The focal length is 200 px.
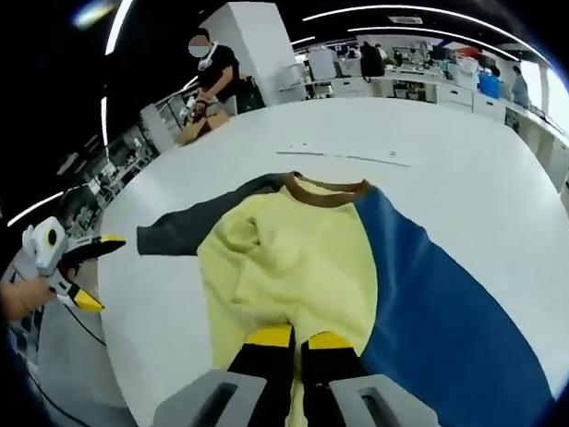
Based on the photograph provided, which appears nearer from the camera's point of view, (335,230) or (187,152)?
(335,230)

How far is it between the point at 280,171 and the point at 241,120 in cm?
81.8

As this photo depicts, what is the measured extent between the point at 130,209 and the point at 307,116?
79.0 centimetres

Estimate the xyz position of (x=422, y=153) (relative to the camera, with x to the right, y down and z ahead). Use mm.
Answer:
(264, -125, 300)

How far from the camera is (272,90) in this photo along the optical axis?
2.221m

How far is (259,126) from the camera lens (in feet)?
2.462

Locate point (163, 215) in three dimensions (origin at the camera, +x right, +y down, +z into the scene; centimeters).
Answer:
(-29.3, -0.2, 41.2)

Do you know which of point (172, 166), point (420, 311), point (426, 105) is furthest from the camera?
point (172, 166)

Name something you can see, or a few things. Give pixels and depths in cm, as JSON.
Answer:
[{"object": "brown collar", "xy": [325, 192], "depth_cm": 27.3}, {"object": "white counter", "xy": [453, 152], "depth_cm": 27.8}, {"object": "garment", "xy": [296, 263], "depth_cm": 16.5}]

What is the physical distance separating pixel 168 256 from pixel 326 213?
0.906ft

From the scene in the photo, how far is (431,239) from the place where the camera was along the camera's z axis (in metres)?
0.174

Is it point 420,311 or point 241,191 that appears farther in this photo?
point 241,191

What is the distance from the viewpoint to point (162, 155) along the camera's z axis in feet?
4.452

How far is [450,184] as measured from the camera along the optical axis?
0.223 meters

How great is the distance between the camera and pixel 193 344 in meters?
0.165

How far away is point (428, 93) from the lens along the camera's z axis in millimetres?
2607

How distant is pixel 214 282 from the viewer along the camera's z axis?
0.218 m

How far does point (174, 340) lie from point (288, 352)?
19.2cm
